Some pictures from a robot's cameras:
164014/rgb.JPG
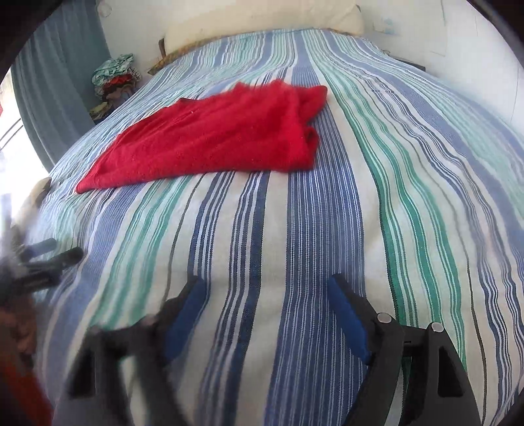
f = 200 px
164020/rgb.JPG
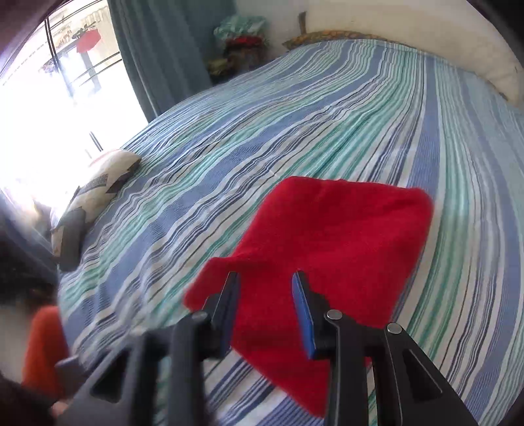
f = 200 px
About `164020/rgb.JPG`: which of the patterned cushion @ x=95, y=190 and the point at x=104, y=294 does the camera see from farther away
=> the patterned cushion @ x=95, y=190
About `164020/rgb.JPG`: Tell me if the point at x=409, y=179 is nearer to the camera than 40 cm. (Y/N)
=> Y
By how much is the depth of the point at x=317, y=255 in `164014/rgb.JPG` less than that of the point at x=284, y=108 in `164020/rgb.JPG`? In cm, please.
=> 37.6 cm
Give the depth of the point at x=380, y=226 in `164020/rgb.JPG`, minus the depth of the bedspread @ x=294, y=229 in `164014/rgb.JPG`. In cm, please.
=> 7.7 cm
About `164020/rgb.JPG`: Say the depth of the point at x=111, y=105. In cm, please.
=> 119.2 cm
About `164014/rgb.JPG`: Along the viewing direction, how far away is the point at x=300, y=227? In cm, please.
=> 12.0 cm
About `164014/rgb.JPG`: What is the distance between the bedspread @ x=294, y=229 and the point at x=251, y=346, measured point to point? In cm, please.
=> 7.0 cm
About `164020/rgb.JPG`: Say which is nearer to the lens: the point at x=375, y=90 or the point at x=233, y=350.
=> the point at x=233, y=350
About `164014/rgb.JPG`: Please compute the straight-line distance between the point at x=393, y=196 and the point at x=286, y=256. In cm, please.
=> 8.7 cm
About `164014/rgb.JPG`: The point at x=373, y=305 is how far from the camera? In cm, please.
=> 8.3 cm
